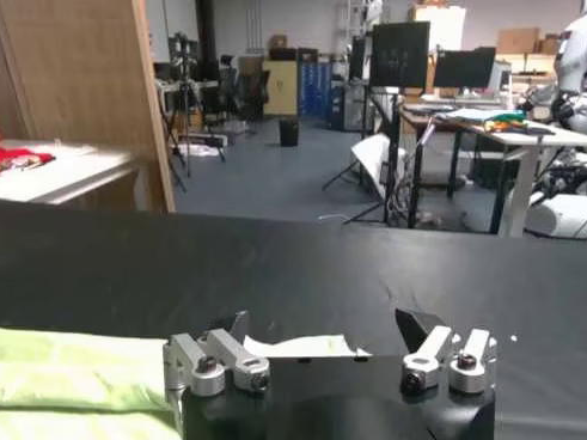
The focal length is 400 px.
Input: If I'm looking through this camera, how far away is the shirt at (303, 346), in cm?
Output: 37 cm
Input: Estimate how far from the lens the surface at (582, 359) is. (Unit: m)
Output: 0.35 m
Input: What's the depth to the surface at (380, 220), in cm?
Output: 277 cm
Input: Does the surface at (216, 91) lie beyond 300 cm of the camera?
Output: yes
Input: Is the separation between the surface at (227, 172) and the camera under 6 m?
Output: yes
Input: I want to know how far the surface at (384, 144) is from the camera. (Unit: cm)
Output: 348 cm
